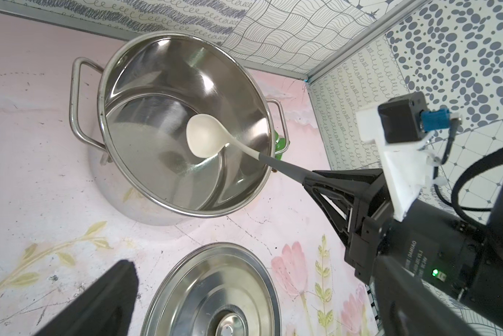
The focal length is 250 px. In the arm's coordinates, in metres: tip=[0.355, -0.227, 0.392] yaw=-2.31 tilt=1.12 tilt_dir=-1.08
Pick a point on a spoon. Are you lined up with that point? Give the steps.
Spoon: pixel (208, 138)
Spot straight below the gripper: (107, 288)
Error right in the image ≈ 0.092 m
Error up in the image ≈ 0.217 m
Image right, in the arm's axes = (cos(yaw), sin(yaw)) = (cos(-2.31), sin(-2.31)) = (-0.674, -0.739)
Image up, in the arm's axes = (-sin(yaw), cos(yaw)) = (0.739, -0.674)
Move = error right × image right + error up × image up = 0.092 × (-0.674, -0.739) + 0.217 × (0.739, -0.674) = (0.098, -0.214) m
New position = tip + move = (0.355, -0.227) + (0.098, -0.214) = (0.453, -0.441) m
Distance to move = √(0.098² + (-0.214)²) = 0.235 m
Lined up (within 0.02 m)? 0.235 ≥ 0.02, so no
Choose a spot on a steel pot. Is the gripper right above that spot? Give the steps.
Steel pot: pixel (171, 77)
Spot straight below the gripper: (107, 288)
Error right in the image ≈ 0.012 m
Error up in the image ≈ 0.321 m
Image right, in the arm's axes = (cos(yaw), sin(yaw)) = (cos(-2.31), sin(-2.31)) = (-0.674, -0.739)
Image up, in the arm's axes = (-sin(yaw), cos(yaw)) = (0.739, -0.674)
Move = error right × image right + error up × image up = 0.012 × (-0.674, -0.739) + 0.321 × (0.739, -0.674) = (0.229, -0.225) m
New position = tip + move = (0.355, -0.227) + (0.229, -0.225) = (0.584, -0.452) m
Distance to move = √(0.229² + (-0.225)²) = 0.321 m
Lined up (within 0.02 m)? 0.321 ≥ 0.02, so no
